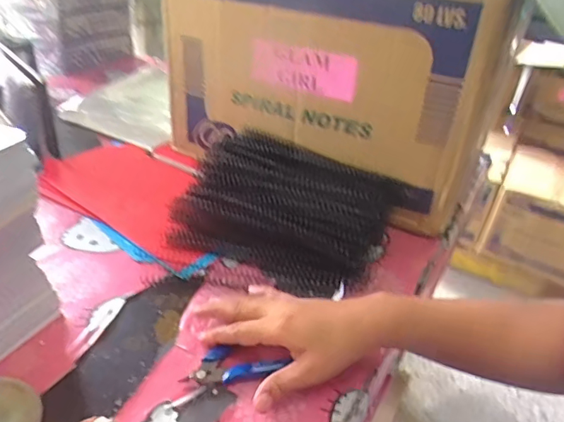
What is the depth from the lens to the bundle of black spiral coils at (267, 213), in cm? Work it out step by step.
Edges: (177, 198), (368, 266)
Physical size across the line of sight ~ 23.4 cm
Size in pixels = sqrt((368 - 177)**2 + (266 - 198)**2) = 203 px
Focal length ~ 490 px
Distance from the camera = focal length * physical size / size in pixels = 490 * 23.4 / 203 = 56.5 cm
